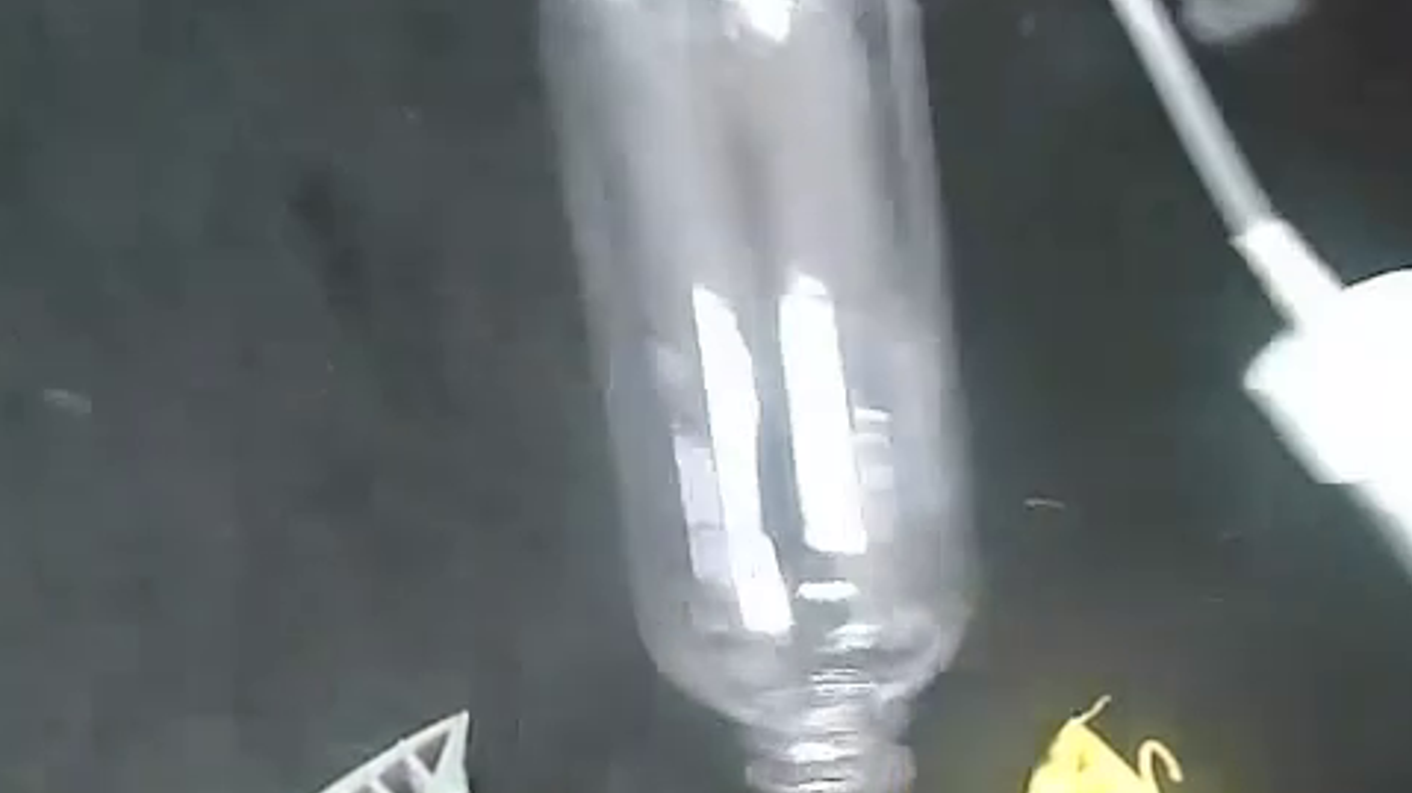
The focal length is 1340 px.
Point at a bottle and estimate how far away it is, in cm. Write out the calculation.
Position in the image: (732, 63)
Edge pixels: (606, 401), (950, 349)
Apparent size = √((950 − 606)² + (401 − 349)²) = 348 px
Actual size ≈ 5.1 cm
Depth = focal length × actual size ÷ apparent size = 1340 × 5.1 ÷ 348 = 19.6 cm
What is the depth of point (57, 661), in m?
0.23
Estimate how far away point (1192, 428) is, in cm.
19.1
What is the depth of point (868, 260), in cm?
18.9
